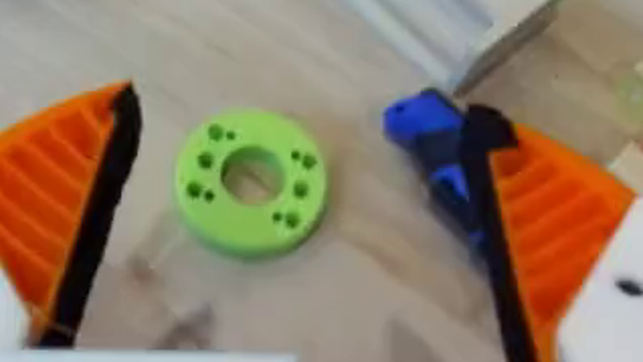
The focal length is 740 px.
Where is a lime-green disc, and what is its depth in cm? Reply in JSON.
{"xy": [249, 140], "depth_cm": 43.5}
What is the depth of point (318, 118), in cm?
47.1
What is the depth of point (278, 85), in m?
0.479
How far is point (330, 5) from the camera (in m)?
0.519
